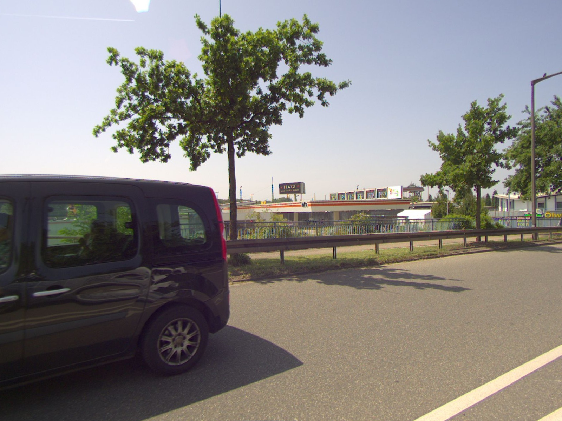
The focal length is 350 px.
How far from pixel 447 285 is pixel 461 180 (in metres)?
10.1

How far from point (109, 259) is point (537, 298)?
705 cm

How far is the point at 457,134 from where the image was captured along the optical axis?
1698 centimetres

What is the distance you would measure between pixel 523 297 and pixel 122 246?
22.1 ft

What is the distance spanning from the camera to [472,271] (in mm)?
8941

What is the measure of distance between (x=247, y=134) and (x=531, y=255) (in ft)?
36.0

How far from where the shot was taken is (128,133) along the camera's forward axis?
30.7ft

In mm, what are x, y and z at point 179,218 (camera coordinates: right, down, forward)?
(-980, 76, 3291)

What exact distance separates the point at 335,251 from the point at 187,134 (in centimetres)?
613

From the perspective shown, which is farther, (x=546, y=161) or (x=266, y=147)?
(x=546, y=161)

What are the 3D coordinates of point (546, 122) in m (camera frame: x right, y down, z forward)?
(18.47, -5.86, 24.94)

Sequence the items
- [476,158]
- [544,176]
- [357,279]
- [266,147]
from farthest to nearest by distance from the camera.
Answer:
[544,176], [476,158], [266,147], [357,279]

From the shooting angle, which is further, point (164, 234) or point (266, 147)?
point (266, 147)

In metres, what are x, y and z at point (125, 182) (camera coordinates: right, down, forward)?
(-1.62, -0.28, 3.53)

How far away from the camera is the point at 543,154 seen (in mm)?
24199

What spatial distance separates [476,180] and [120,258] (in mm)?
16153

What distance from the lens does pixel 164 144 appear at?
355 inches

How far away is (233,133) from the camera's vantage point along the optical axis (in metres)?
9.81

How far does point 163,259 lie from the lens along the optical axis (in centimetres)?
311

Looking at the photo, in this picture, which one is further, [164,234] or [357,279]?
[357,279]

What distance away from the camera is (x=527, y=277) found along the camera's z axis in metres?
8.43

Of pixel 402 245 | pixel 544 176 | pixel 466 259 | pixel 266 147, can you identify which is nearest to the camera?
pixel 266 147

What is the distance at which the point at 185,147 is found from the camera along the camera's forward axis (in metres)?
10.7
